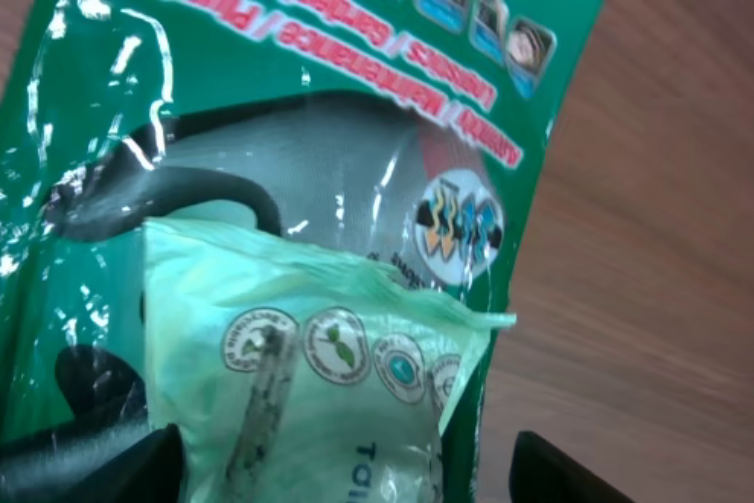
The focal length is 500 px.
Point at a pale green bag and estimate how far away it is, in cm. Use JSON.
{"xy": [277, 314], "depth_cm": 10.1}
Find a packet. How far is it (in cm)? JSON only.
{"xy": [331, 122], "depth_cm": 12.1}
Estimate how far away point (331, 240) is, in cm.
12.1
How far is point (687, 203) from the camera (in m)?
0.210
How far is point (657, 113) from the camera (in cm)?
20.2
